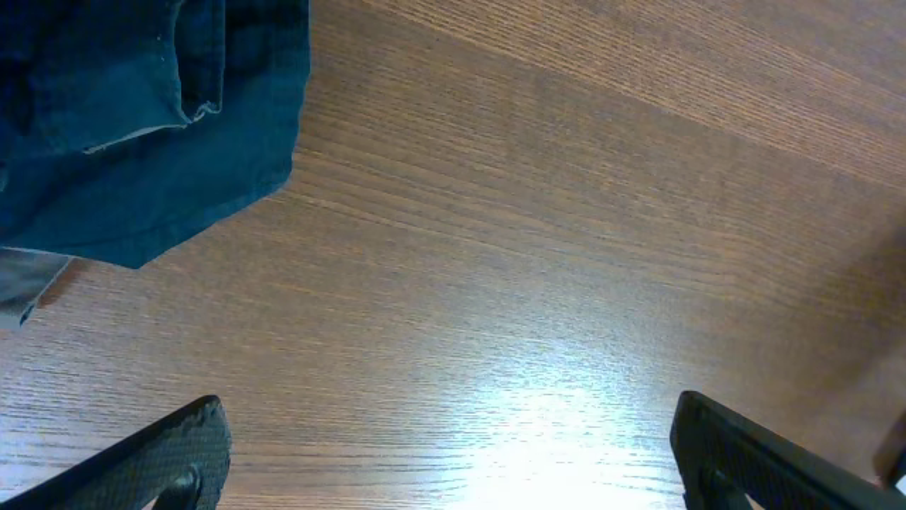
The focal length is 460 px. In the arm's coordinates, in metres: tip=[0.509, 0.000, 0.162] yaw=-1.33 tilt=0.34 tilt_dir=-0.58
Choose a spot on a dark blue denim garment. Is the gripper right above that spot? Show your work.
Dark blue denim garment: at (152, 85)
Going straight down, the gripper lands at: (376, 249)
Gap right in the image: about -0.065 m
Gap up in the image: about 0.070 m
Image right, in the arm's axes = (cos(yaw), sin(yaw)) = (cos(-1.33), sin(-1.33)) = (0.238, -0.971)
Image up, in the arm's axes = (-sin(yaw), cos(yaw)) = (0.971, 0.238)
Move = gap right * image right + gap up * image up = -0.065 * (0.238, -0.971) + 0.070 * (0.971, 0.238) = (0.053, 0.080) m
Goal = tip + move = (0.509, 0.000) + (0.053, 0.080) = (0.562, 0.080) m
Distance to move = sqrt(0.053^2 + 0.080^2) = 0.096 m
Lined up (within 0.02 m)? 0.096 >= 0.02, so no
